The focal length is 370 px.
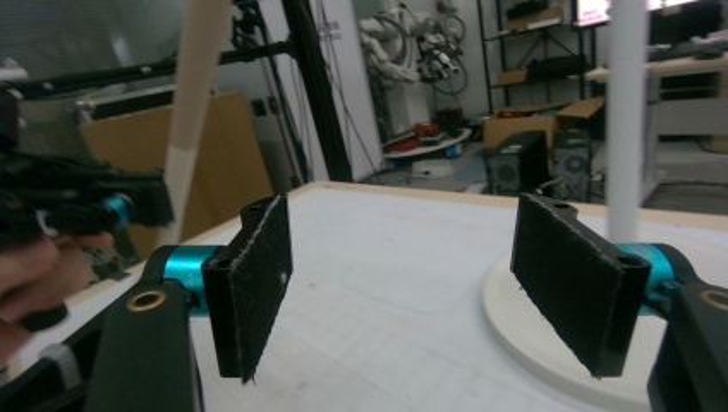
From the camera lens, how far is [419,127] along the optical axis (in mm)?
3067

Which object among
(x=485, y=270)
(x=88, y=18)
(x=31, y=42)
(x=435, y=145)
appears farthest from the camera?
(x=435, y=145)

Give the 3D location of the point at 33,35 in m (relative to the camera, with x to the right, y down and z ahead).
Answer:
(-1.796, -0.923, 2.017)

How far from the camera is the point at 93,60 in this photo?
2.209 m

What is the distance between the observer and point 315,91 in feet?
4.960

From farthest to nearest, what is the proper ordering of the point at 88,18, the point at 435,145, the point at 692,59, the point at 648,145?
the point at 435,145 > the point at 88,18 > the point at 648,145 > the point at 692,59

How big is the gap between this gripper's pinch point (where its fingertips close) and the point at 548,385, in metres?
0.201

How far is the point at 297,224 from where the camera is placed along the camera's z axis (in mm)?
611

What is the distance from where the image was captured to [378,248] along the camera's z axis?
0.471 meters

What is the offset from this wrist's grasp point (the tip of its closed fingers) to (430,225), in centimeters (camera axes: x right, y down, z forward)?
(7.9, 2.1, 38.4)

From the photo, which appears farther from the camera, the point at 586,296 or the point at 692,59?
the point at 692,59

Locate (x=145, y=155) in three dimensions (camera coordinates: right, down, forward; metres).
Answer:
(-1.030, -0.234, 1.745)

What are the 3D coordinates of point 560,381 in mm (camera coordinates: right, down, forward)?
(124, 111, 233)

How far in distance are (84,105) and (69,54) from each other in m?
0.580

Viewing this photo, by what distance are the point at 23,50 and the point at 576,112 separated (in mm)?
3200

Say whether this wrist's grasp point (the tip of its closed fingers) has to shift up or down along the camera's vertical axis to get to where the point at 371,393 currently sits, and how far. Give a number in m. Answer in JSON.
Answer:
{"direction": "down", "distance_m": 0.128}

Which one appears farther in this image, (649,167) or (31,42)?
(31,42)

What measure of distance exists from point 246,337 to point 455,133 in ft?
10.787

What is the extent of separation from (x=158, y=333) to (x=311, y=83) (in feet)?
5.074

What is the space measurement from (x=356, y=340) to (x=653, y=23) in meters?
1.890

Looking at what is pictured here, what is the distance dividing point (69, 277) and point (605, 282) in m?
0.267

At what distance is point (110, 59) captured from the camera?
2.272m

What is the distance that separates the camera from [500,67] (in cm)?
330.4

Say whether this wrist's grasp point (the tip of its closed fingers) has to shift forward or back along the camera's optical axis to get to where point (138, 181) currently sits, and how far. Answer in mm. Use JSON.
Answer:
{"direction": "forward", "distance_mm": 99}

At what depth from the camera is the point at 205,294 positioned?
7.1cm

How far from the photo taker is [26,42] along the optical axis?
2001 millimetres
